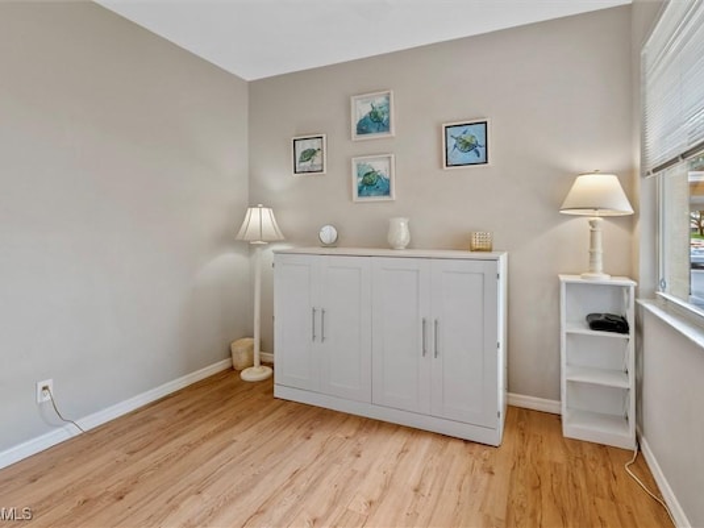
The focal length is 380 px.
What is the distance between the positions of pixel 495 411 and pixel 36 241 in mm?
2702

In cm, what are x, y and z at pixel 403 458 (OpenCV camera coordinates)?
(28, 105, 203)

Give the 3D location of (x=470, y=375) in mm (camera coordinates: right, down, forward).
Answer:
(694, 652, 2182)

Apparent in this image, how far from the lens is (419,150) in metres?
2.81

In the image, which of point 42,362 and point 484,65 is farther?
point 484,65

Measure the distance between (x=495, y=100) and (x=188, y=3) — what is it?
2.05 m

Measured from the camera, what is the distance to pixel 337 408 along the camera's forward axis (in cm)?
260

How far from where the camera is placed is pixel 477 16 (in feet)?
7.82

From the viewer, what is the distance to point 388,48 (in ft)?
9.27

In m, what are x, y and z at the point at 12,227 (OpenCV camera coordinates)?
(-1.76, -0.19, 2.05)

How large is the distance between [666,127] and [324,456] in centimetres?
239

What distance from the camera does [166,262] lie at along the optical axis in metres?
2.87

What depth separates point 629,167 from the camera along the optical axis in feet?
7.36

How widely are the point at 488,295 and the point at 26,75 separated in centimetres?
276

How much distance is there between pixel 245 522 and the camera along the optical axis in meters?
1.61

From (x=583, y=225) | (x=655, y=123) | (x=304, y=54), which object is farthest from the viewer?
(x=304, y=54)

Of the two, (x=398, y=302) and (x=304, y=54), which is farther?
(x=304, y=54)

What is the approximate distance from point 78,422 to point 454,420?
226cm

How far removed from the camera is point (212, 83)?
3208 millimetres

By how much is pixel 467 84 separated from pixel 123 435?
3.18 m

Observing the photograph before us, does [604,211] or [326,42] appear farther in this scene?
[326,42]

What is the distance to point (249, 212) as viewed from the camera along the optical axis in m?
3.16

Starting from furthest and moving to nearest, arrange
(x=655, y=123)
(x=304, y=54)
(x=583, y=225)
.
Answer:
1. (x=304, y=54)
2. (x=583, y=225)
3. (x=655, y=123)
